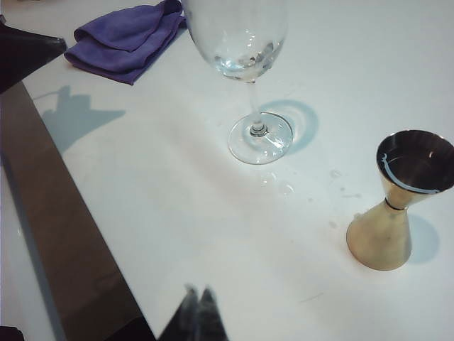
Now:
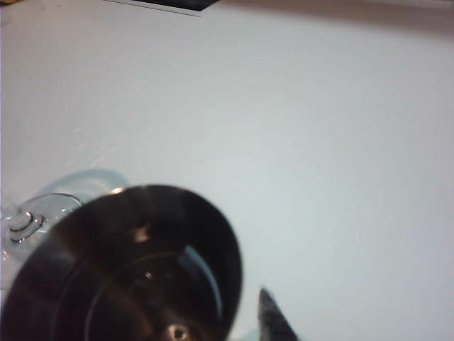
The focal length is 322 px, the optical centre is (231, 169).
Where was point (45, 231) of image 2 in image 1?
[270, 135]
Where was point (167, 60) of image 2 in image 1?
[341, 12]
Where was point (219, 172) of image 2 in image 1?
[383, 117]
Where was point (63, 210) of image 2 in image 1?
[279, 125]
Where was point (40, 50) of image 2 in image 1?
out of view
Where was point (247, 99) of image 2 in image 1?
[410, 61]
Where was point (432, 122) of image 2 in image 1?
out of view
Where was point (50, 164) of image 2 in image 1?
[259, 91]
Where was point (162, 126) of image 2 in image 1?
[338, 74]
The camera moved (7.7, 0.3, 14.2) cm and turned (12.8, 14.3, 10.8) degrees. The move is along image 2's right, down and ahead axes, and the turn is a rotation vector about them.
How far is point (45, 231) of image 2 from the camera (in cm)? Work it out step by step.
In image 1: (270, 135)
Lens distortion: small
With the camera's turn undone = (270, 135) rotated by (-12.8, -14.3, -10.8) degrees = (189, 208)
Parallax in x = 189 - 45 = 144 px
Pixels from centre = 189 - 231 = -42 px
Depth = (focal length * move right - pixels from centre * move ahead) / parallax = (322 * 7.7 - (-42) * 14.2) / 144 = (2479.4 - (-596.4)) / 144 = 3075.8 / 144 = 21.4 cm
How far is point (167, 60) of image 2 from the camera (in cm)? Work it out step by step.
In image 1: (341, 12)
Lens distortion: small
With the camera's turn undone = (341, 12) rotated by (-12.8, -14.3, -10.8) degrees = (231, 89)
Parallax in x = 231 - 167 = 64 px
Pixels from centre = 231 - 231 = 0 px
Depth = (focal length * move right - pixels from centre * move ahead) / parallax = (322 * 7.7 - 0 * 14.2) / 64 = (2479.4 - 0) / 64 = 2479.4 / 64 = 38.7 cm
